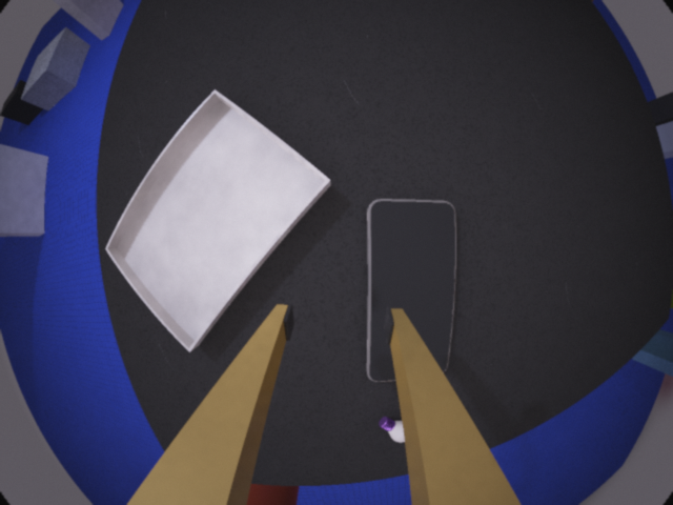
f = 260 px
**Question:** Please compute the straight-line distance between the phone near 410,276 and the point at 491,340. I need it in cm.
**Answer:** Approx. 11.8 cm

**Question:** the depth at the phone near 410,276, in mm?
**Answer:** Approx. 203 mm

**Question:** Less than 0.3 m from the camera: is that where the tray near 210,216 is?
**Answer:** Yes

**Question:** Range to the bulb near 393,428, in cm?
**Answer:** Approx. 20.1 cm

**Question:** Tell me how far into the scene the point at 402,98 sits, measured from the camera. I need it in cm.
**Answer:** Approx. 20.3 cm

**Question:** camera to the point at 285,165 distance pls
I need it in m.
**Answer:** Approx. 0.204 m

